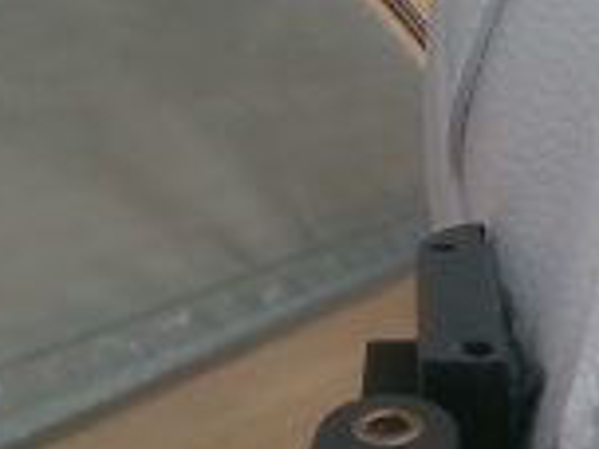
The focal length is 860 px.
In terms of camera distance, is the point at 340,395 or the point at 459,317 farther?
the point at 340,395

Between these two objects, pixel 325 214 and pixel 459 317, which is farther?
pixel 325 214

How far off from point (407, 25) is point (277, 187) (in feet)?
0.668

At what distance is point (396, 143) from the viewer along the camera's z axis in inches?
19.31

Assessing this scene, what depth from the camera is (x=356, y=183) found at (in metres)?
0.454

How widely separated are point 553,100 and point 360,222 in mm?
335

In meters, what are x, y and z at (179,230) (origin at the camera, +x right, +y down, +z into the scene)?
(-0.049, 0.003, 0.386)

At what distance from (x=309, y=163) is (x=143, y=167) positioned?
0.087 metres

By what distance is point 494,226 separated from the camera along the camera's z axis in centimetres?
11.3

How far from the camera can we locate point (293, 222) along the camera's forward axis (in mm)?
417

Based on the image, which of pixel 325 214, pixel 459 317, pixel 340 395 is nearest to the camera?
pixel 459 317

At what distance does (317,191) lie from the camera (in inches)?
17.22

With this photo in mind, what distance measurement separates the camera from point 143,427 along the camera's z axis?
1.055 feet

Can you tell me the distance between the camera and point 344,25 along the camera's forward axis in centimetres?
54.2

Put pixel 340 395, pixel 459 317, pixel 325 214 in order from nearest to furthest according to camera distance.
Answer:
pixel 459 317 → pixel 340 395 → pixel 325 214

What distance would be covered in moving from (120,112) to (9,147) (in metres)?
0.055

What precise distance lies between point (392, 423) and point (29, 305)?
0.905 ft

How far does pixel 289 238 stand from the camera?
0.409 meters

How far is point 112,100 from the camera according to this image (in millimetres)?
419

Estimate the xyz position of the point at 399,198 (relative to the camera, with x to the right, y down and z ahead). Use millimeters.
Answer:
(55, -14, 460)

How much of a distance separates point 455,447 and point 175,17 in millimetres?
427

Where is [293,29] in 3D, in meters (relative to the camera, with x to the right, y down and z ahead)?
(-0.001, -0.111, 0.515)
